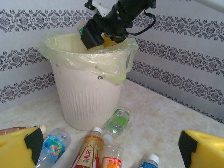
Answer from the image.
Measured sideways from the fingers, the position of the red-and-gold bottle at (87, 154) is 6.0 centimetres left.
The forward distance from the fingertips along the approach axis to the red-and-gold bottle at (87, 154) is 17.4 centimetres.
